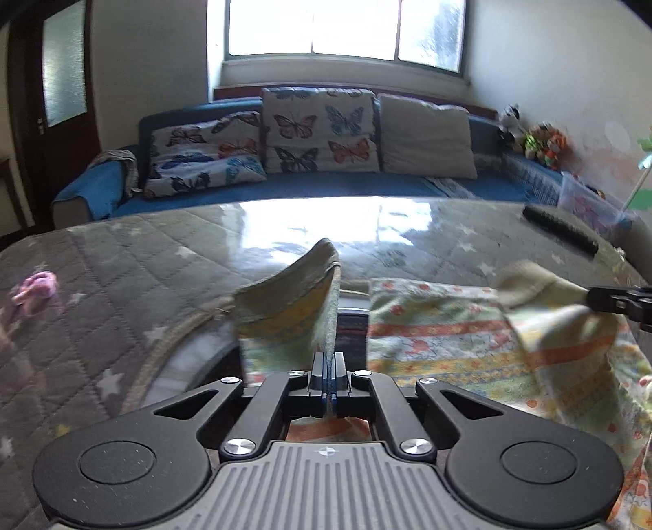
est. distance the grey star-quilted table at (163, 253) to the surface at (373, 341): 25 centimeters.
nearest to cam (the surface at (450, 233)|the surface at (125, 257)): The surface at (125, 257).
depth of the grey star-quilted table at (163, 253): 31 centimeters.
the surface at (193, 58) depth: 122 centimeters.
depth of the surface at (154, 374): 19 centimeters.
